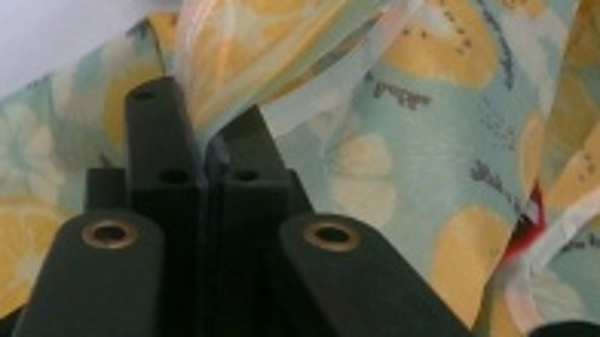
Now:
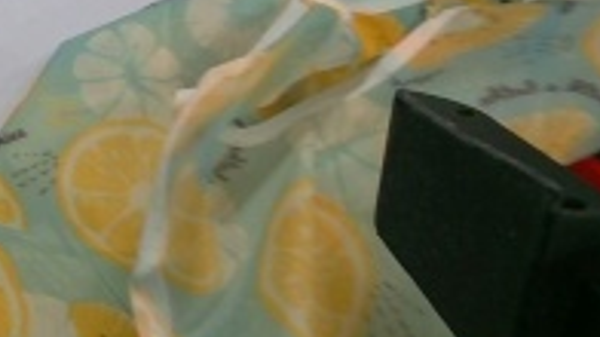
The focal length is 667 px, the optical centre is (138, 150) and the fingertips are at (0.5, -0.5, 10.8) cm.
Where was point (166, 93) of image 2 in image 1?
[48, 169]
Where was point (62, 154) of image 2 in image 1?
out of view
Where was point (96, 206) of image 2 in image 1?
out of view
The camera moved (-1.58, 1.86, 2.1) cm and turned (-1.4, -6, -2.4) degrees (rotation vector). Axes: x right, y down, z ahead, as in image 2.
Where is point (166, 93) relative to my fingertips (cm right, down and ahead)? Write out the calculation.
Match in image 1: (48, 169)
Lens distortion: small
Without the rotation = (48, 169) rotated by (1.4, 6, 2.4) degrees = (118, 150)
Disparity in y = 150 - 93 = 57 px
Pixels from centre = 150 - 150 = 0 px
Depth = (focal length * move down - pixels from centre * move ahead) / disparity = (667 * 1.86 - 0 * 2.1) / 57 = (1240.62 - 0) / 57 = 1240.62 / 57 = 21.8 cm
Right of the camera = (x - centre x) * depth / focal length = (166 - 138) * 21.8 / 667 = 0.9 cm
Down from the camera = (y - centre y) * depth / focal length = (93 - 150) * 21.8 / 667 = -1.9 cm
Offset = (right, down, depth) - fingertips = (0.9, -1.9, 21.8) - (0.5, -0.5, 10.8) = (0.4, -1.4, 11.0) cm
Is that point where the fingertips would close? no
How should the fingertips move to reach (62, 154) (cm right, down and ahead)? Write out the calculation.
Match in image 1: out of view, so can't triangulate
Estimated depth ≈ 19.8 cm
Right of the camera = (x - centre x) * depth / focal length = (62 - 138) * 19.8 / 667 = -2.3 cm
Down from the camera = (y - centre y) * depth / focal length = (154 - 150) * 19.8 / 667 = 0.1 cm
Offset = (right, down, depth) - fingertips = (-2.3, 0.1, 19.8) - (0.5, -0.5, 10.8) = (-2.8, 0.6, 9.0) cm
Is that point where the fingertips would close? no
